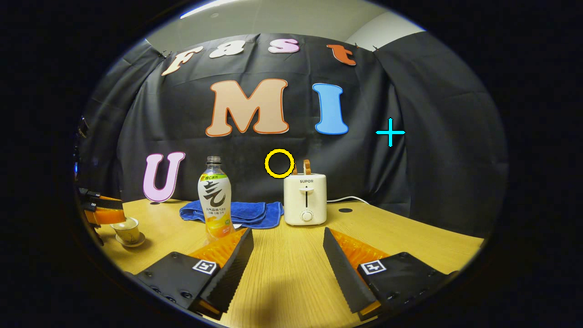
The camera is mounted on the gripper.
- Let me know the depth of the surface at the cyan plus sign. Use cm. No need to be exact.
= 68
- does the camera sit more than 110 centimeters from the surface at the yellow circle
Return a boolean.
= False
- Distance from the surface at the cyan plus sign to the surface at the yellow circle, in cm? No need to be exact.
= 65
